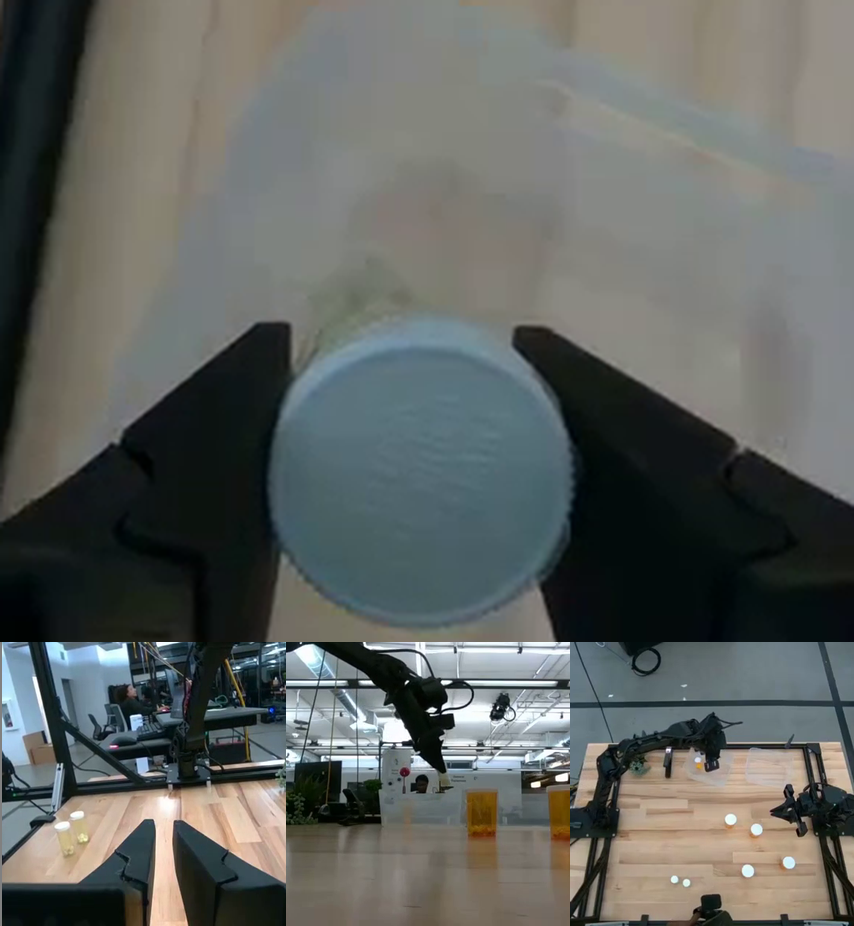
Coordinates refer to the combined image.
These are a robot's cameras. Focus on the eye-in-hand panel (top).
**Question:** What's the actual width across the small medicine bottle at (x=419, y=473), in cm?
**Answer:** 2.6 centimetres

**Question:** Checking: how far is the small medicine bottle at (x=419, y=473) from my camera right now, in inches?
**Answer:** 3.2 inches

